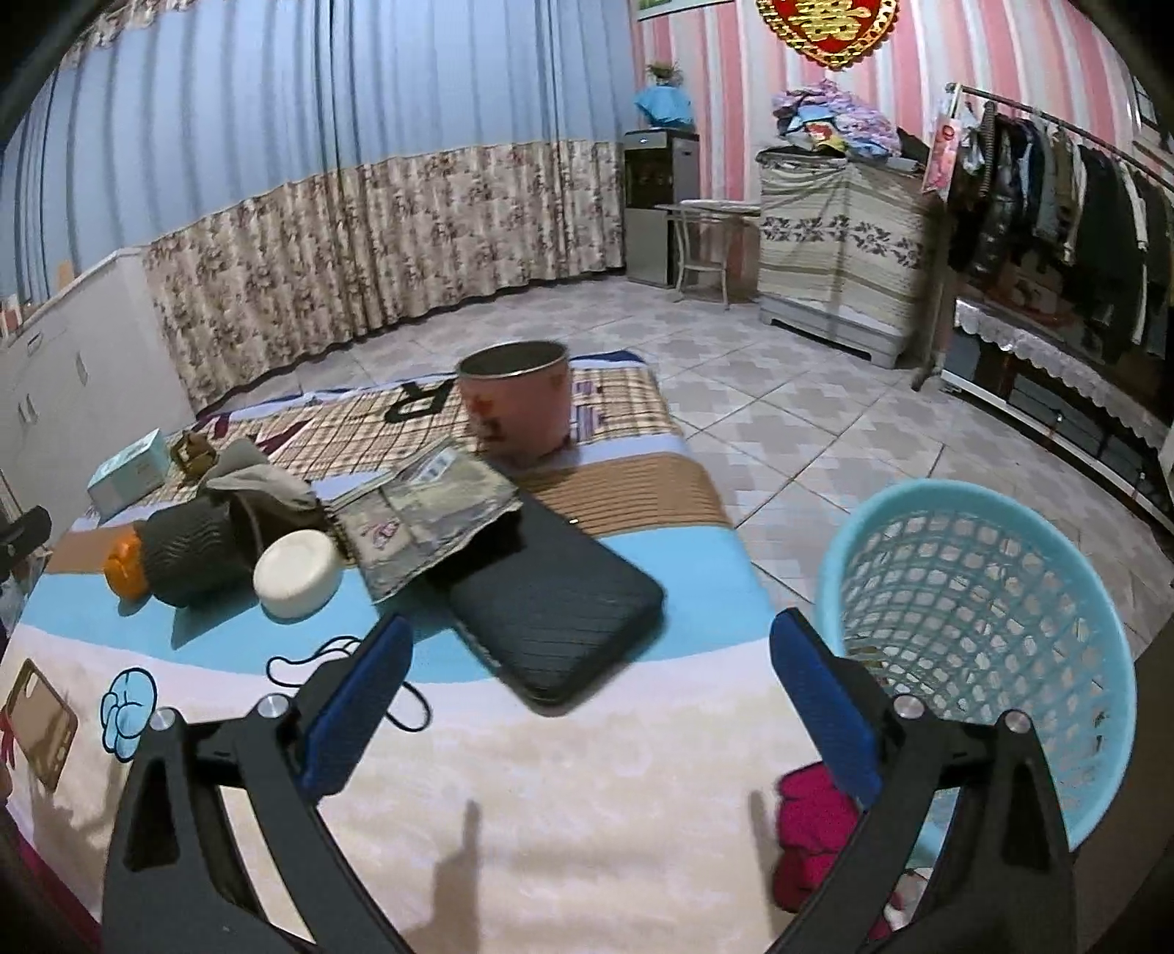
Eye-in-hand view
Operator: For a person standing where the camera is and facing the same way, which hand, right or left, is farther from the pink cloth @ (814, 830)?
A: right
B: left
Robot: B
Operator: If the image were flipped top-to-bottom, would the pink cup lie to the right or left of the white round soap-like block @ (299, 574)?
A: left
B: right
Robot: B
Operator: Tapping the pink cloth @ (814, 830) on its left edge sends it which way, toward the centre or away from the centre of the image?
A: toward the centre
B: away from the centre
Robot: B
